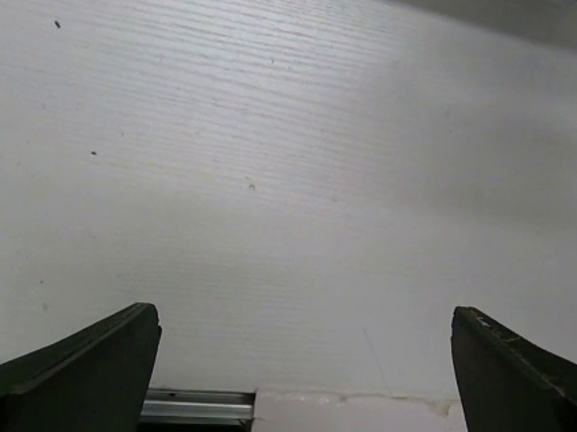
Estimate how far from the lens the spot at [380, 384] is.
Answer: It's roughly 0.362 m from the lens.
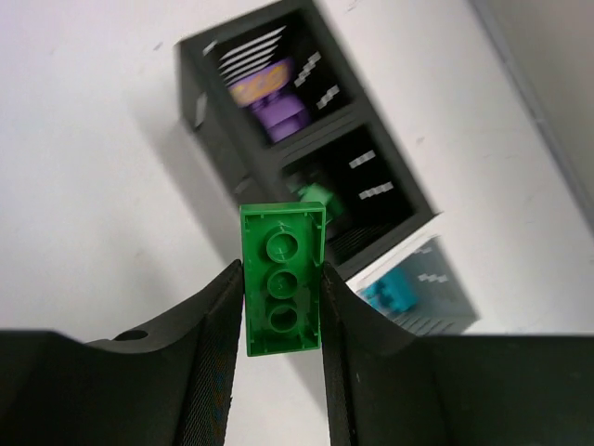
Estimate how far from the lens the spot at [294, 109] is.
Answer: It's roughly 0.292 m from the lens.
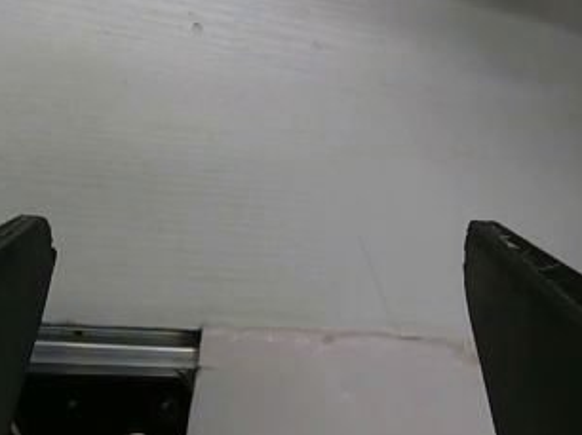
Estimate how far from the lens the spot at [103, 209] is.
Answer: It's roughly 0.316 m from the lens.
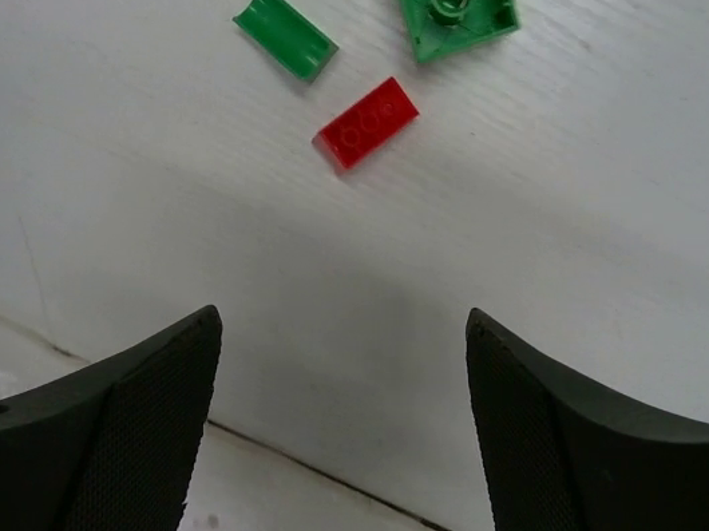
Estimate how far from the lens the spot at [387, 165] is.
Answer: It's roughly 0.190 m from the lens.
